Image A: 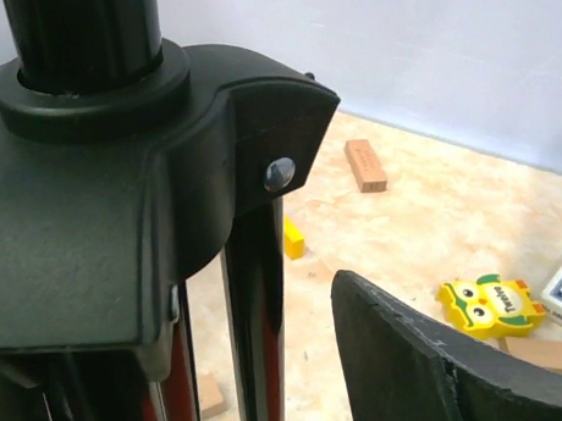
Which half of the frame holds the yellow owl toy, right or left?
right

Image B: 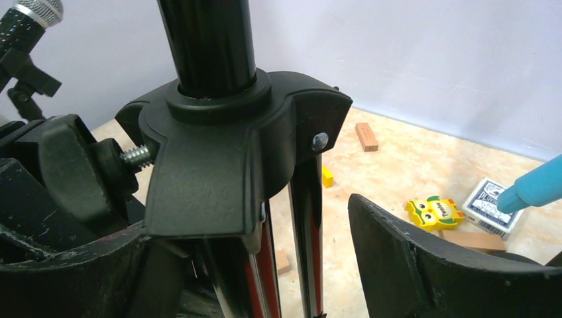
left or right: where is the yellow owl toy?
right

